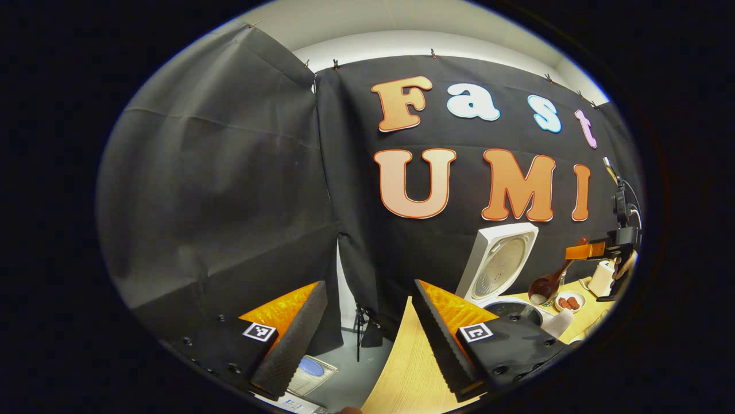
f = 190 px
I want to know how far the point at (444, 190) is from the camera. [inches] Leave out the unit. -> 26.5
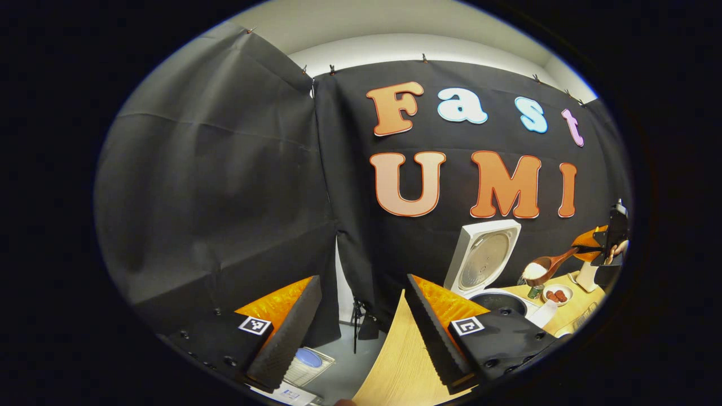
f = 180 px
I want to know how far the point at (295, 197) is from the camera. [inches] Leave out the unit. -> 25.8
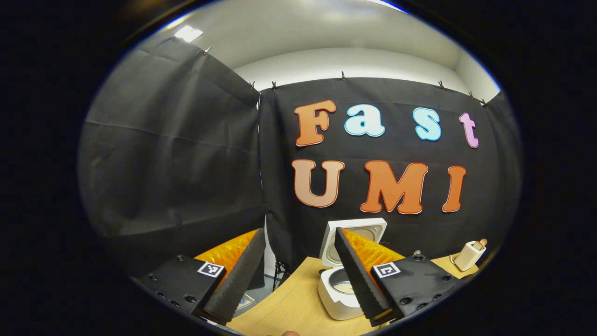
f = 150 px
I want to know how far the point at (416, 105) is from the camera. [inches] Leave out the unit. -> 24.0
